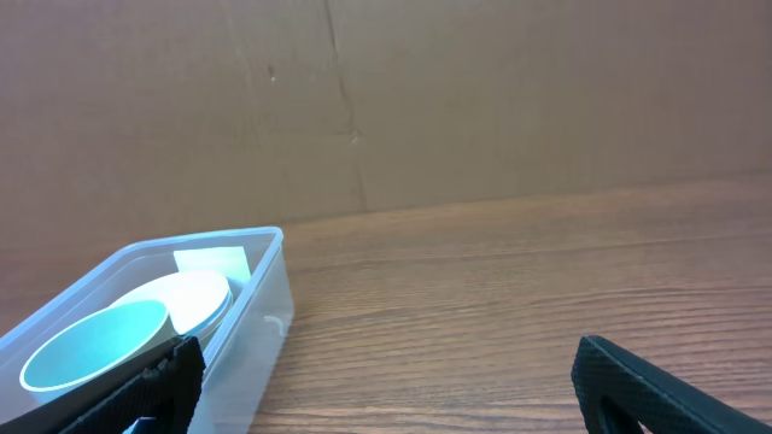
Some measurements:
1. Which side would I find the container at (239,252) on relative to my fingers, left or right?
Left
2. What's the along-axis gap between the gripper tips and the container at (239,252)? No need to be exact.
11 in
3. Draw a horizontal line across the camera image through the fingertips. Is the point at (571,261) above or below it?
Above
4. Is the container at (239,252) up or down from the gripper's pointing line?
Down
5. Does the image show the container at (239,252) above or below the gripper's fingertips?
Above
